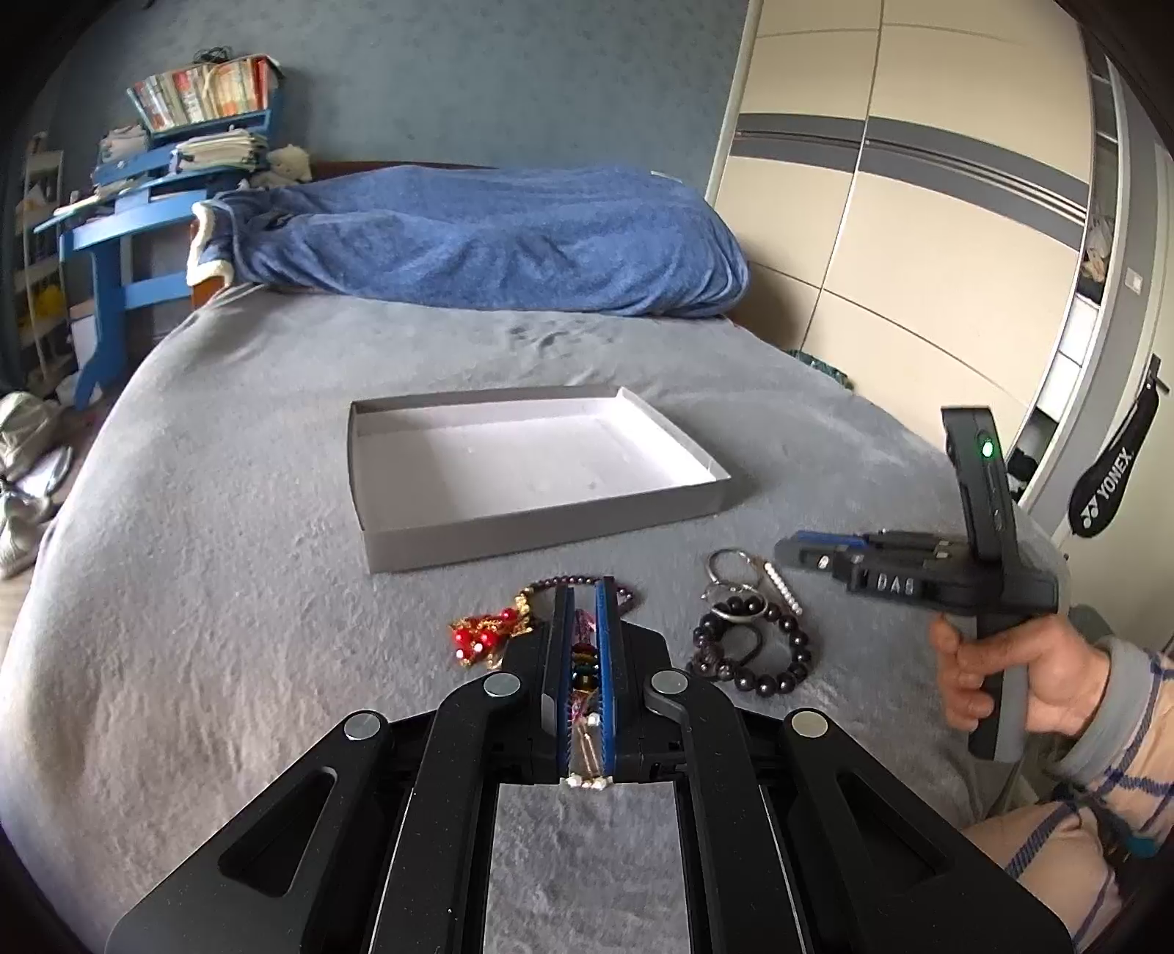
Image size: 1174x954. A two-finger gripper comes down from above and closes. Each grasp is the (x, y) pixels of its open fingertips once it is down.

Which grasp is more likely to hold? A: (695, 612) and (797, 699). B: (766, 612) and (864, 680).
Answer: A

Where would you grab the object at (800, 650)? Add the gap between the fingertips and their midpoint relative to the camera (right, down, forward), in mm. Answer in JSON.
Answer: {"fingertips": [[698, 612], [808, 685]], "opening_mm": 90, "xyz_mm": [106, 105, 262]}

